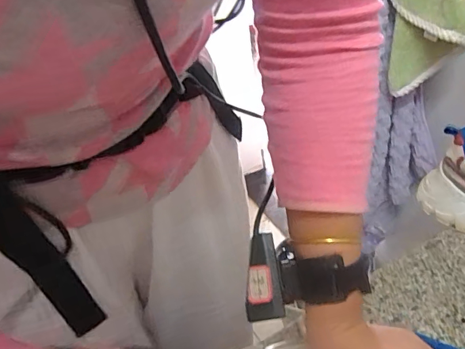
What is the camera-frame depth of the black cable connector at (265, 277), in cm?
34.5
